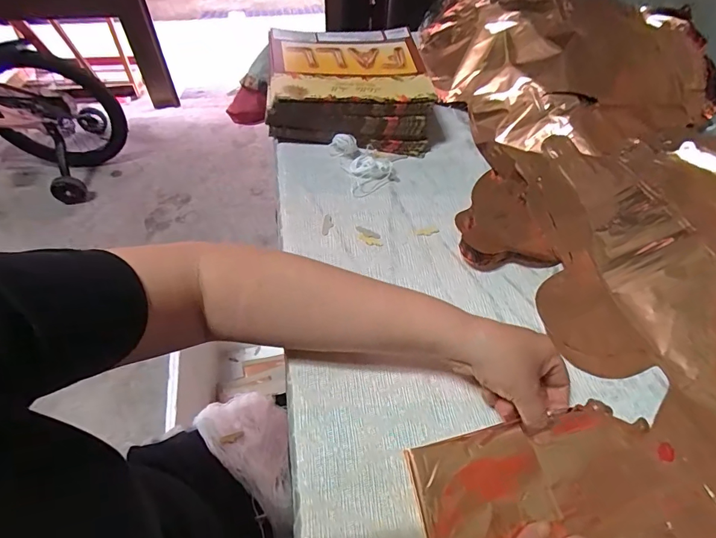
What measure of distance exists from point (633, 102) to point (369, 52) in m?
0.359

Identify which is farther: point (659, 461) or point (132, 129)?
point (132, 129)

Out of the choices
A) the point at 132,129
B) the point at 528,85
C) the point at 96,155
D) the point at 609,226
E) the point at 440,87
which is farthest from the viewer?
the point at 132,129

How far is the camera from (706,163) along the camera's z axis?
1.561 ft

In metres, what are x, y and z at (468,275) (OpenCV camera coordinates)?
(0.119, 0.007, 0.446)

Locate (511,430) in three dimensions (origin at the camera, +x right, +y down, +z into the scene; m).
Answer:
(0.125, 0.130, 0.336)

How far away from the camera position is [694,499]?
1.059 feet

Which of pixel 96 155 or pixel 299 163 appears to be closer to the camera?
pixel 299 163

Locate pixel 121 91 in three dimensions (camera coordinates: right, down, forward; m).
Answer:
(-1.192, -0.894, 2.093)

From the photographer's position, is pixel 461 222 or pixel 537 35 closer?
pixel 461 222

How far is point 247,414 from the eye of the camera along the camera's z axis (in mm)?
497

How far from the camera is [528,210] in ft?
1.613

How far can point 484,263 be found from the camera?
436 mm

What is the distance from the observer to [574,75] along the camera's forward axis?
1.801 feet

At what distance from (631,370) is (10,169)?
1.977m

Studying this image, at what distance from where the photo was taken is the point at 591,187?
49.8 centimetres

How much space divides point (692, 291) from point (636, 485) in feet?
0.690

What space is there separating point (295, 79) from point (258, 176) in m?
1.102

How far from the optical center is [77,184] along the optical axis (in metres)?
1.430

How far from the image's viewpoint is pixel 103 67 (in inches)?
85.72

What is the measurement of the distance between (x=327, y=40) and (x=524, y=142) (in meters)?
0.300

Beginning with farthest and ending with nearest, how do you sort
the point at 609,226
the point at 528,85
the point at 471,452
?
1. the point at 528,85
2. the point at 609,226
3. the point at 471,452

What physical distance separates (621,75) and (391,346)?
516 millimetres
